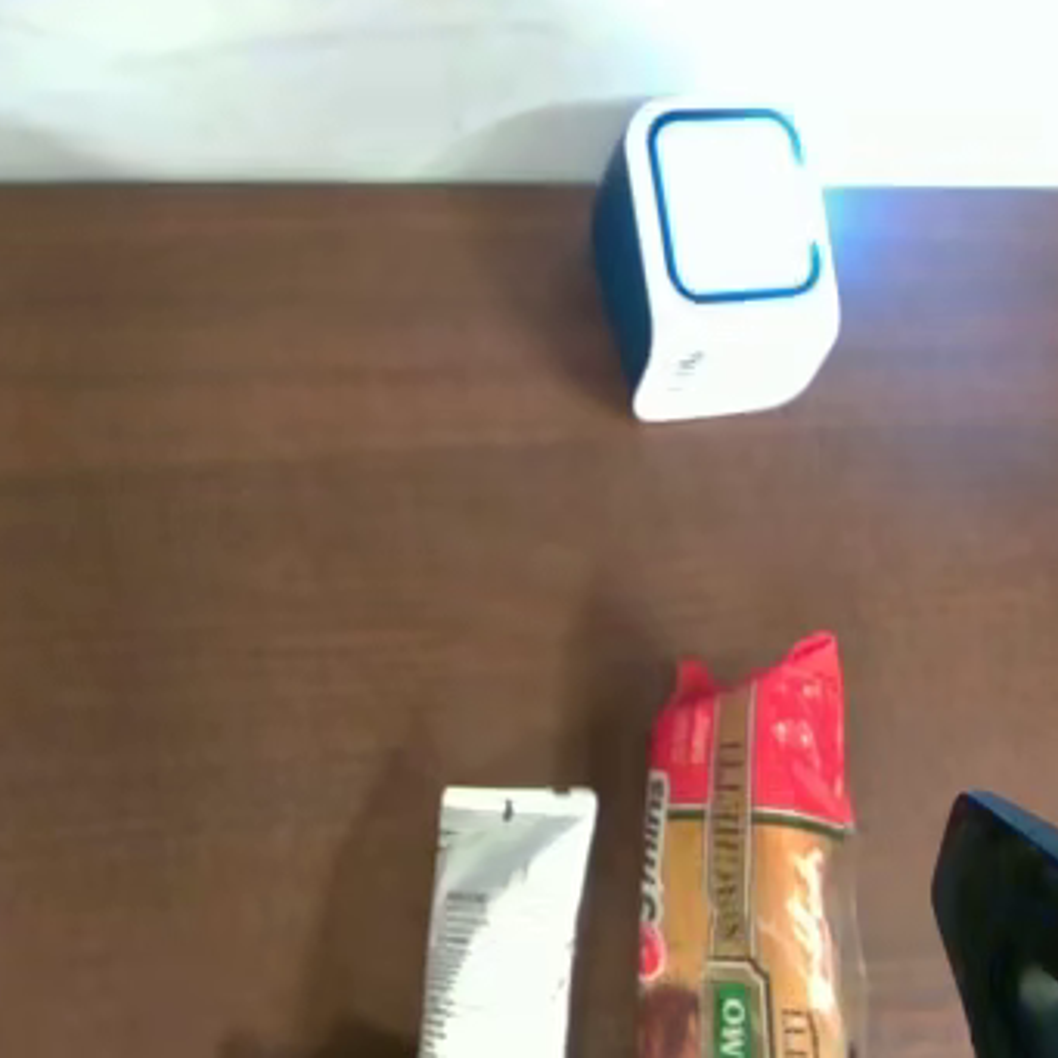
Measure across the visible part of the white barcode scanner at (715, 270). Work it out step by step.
Actual size ≈ 14.3 cm
Edge pixels: (692, 102), (736, 412)
Size in the image = sqrt((736 - 692)^2 + (412 - 102)^2) = 313 px
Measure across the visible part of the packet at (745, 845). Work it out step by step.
Actual size ≈ 6.8 cm
Edge pixels: (646, 845), (842, 845)
Size in the image = 842 - 646 = 196 px
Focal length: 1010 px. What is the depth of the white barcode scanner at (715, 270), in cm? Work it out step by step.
Depth = focal length * actual size / size in the image = 1010 * 14.3 / 313 = 46.1 cm
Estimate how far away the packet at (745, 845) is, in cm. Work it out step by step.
Depth = focal length * actual size / size in the image = 1010 * 6.8 / 196 = 35.0 cm
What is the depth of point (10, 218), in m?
0.475
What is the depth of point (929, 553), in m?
0.480
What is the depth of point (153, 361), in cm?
45.6
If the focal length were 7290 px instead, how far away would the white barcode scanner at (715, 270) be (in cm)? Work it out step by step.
Depth = focal length * actual size / size in the image = 7290 * 14.3 / 313 = 333.1 cm
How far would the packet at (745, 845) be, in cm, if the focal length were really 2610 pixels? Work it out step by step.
Depth = focal length * actual size / size in the image = 2610 * 6.8 / 196 = 90.6 cm
